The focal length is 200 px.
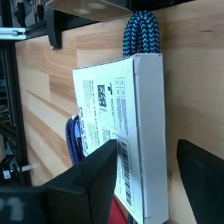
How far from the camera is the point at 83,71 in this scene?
0.492 ft

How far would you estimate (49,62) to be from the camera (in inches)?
11.53

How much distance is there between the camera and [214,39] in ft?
0.300

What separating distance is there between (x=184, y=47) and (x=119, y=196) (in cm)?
9.3

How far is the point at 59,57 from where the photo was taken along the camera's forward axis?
10.24 inches

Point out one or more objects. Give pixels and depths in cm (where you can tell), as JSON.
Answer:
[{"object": "white card pack", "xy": [143, 186], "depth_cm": 9.5}, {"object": "blue braided cord", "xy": [141, 31]}]

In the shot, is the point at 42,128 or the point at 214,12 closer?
the point at 214,12

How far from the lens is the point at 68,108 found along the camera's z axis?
0.846ft

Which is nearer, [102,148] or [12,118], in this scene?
[102,148]

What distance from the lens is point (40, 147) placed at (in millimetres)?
417

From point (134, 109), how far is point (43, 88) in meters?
0.276

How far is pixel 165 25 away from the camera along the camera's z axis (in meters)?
0.115

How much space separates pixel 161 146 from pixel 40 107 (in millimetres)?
311

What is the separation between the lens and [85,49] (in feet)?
0.653

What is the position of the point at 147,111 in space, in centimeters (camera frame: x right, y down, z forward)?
(1.6, 0.0, 8.9)

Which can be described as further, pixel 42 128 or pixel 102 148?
pixel 42 128

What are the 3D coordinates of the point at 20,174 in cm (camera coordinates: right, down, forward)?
(-23.7, 16.4, 54.6)
